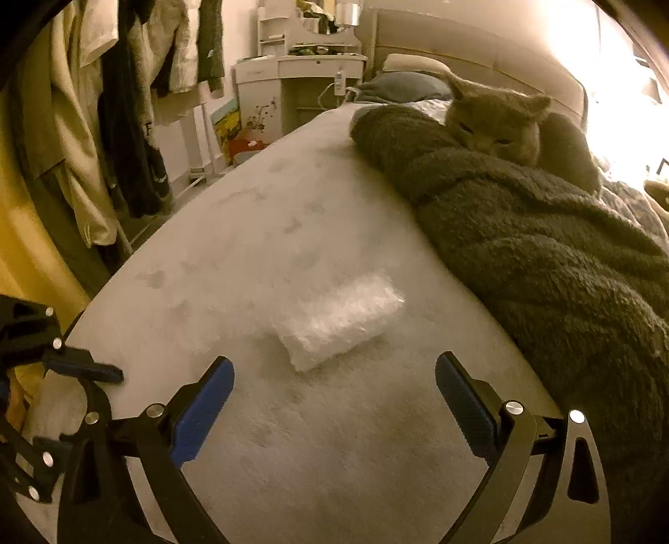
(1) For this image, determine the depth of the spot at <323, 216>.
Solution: roughly 9 inches
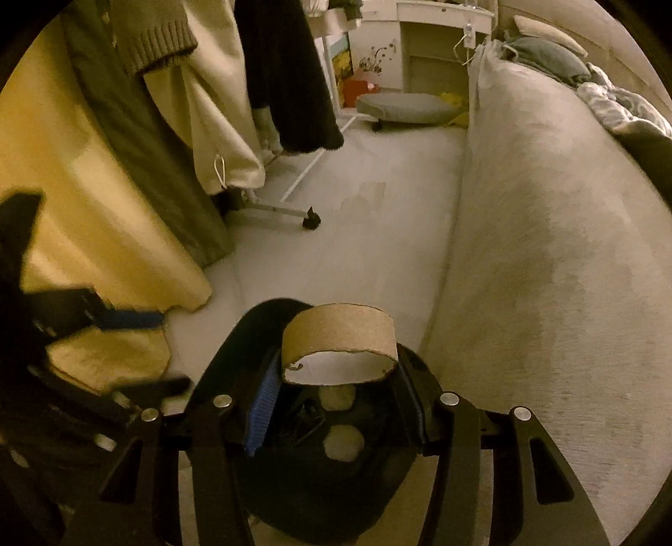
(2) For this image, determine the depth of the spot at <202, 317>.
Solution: roughly 24 inches
